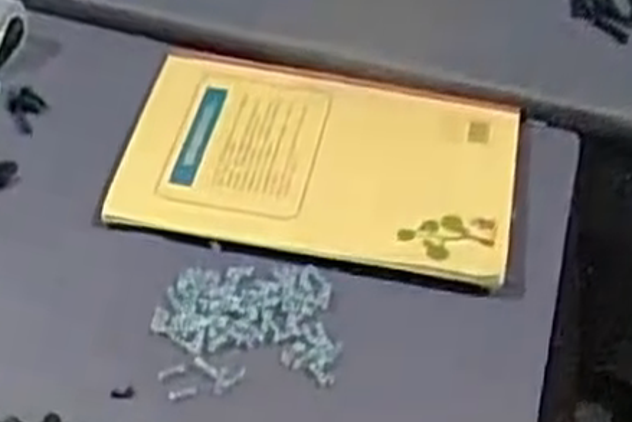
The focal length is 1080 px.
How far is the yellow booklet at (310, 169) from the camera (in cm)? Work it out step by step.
Edges: (129, 137), (512, 203)
Physical span ~ 21.0 cm
Apparent span = sqrt((512 - 129)**2 + (203 - 137)**2) = 389 px
Distance from the camera = focal length * physical span / apparent span = 1080 * 21.0 / 389 = 58.3 cm
